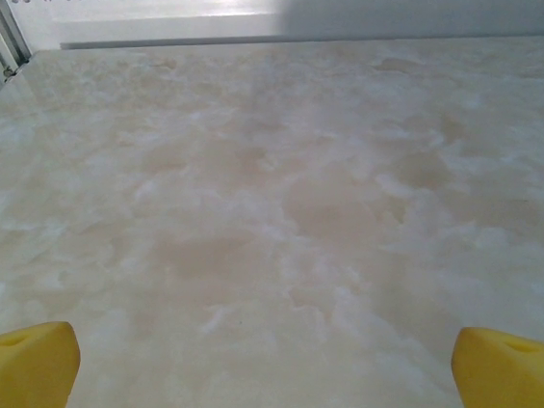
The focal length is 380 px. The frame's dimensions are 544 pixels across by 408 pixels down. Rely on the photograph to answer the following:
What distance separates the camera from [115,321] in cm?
17.8

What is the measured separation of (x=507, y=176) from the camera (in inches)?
9.47

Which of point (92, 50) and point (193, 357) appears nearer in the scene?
point (193, 357)

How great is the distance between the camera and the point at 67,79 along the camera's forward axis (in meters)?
0.353

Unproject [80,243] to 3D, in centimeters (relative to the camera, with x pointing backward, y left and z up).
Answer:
(-21.3, 11.0, -2.3)

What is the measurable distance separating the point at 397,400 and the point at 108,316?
0.442 ft

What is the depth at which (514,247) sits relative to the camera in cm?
20.2

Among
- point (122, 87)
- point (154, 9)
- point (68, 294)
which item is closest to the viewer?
point (68, 294)

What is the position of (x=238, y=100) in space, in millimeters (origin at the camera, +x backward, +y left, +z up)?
(-314, 28, 85)

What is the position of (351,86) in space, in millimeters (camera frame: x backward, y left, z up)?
(-324, -68, 100)

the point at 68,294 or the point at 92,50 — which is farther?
the point at 92,50

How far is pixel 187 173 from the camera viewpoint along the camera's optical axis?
0.252 metres

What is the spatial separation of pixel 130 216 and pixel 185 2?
286 mm

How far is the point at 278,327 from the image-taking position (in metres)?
0.174

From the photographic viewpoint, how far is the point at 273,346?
0.168 metres

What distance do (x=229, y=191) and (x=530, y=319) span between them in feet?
0.556

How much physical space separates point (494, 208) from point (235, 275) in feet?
0.505

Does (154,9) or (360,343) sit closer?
(360,343)

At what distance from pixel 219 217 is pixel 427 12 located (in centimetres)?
34.3

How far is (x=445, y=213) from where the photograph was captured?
220mm

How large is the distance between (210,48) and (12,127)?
0.644 feet

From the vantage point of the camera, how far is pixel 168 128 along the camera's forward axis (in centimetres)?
28.9

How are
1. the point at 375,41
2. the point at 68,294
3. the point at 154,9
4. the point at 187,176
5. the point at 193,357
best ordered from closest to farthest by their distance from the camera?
the point at 193,357 → the point at 68,294 → the point at 187,176 → the point at 375,41 → the point at 154,9
